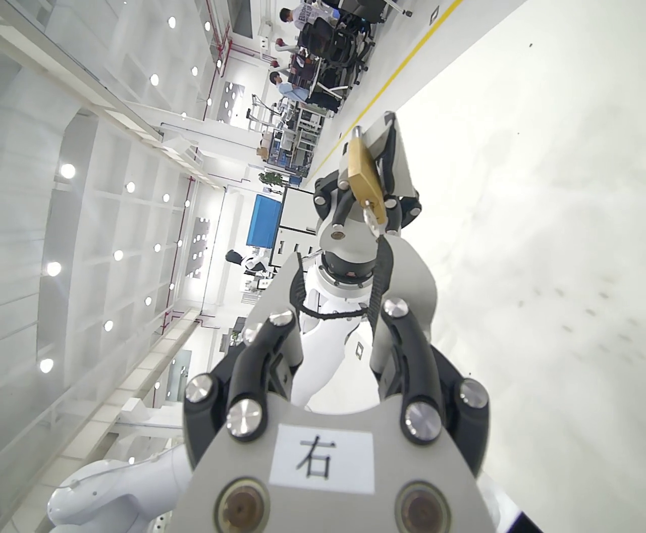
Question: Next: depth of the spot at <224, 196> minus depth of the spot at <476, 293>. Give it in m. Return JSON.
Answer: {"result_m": 5.874}

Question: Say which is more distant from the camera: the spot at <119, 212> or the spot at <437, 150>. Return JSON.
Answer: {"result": "spot at <119, 212>"}

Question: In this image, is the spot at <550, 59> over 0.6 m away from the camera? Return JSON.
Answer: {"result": false}

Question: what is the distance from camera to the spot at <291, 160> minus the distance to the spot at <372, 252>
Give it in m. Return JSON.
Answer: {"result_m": 5.256}

